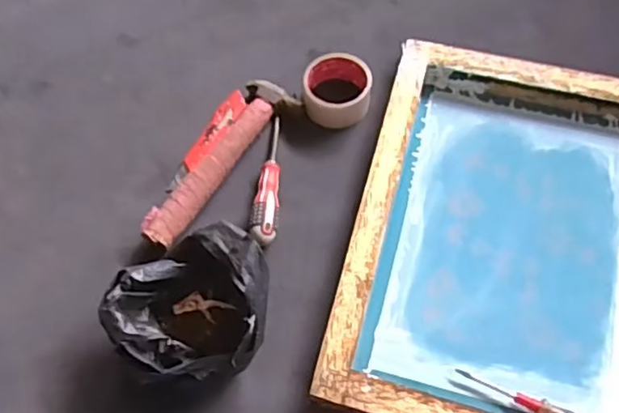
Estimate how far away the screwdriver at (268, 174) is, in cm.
75.9
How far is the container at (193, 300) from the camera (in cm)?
65.0
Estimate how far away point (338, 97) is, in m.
0.786
